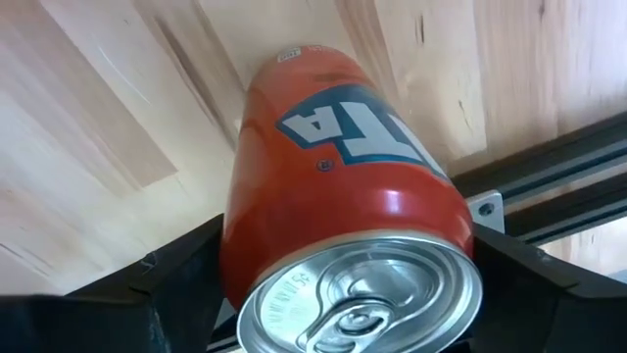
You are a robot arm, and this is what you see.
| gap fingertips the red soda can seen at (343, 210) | 4.9 cm |
